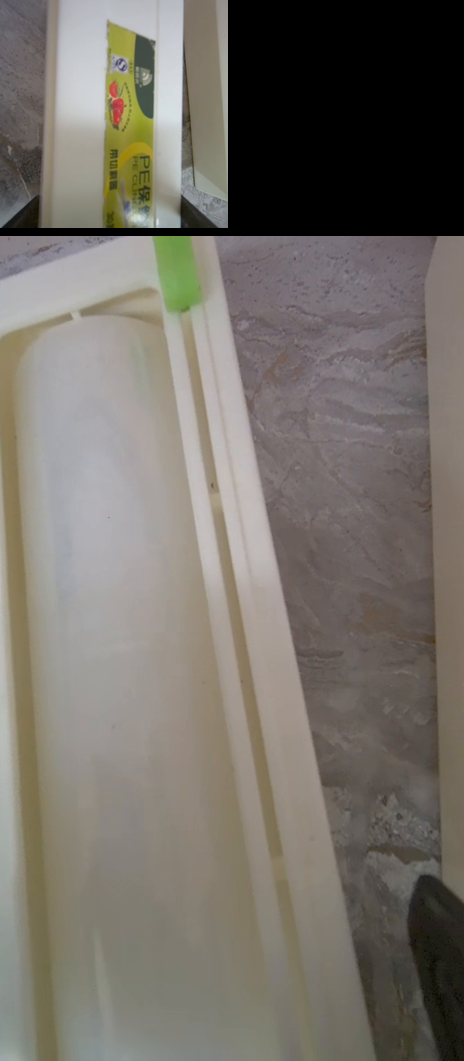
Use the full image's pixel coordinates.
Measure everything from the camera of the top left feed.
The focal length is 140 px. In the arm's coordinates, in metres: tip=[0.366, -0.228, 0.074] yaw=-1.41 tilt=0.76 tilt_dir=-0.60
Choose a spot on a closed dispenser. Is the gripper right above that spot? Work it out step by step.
Closed dispenser: pixel (76, 103)
Where the gripper would land: (107, 199)
Offset right in the picture ≈ -0.031 m
Offset up in the picture ≈ 0.057 m
Picture right, in the arm's axes = (cos(yaw), sin(yaw)) = (cos(-1.41), sin(-1.41)) = (0.160, -0.987)
Picture up, in the arm's axes = (-sin(yaw), cos(yaw)) = (0.987, 0.160)
Move = offset right × picture right + offset up × picture up = -0.031 × (0.160, -0.987) + 0.057 × (0.987, 0.160) = (0.051, 0.040) m
Target = tip + move = (0.366, -0.228) + (0.051, 0.040) = (0.417, -0.188) m
Distance to move = √(0.051² + 0.040²) = 0.065 m
Lined up (within 0.02 m)? 0.065 ≥ 0.02, so no
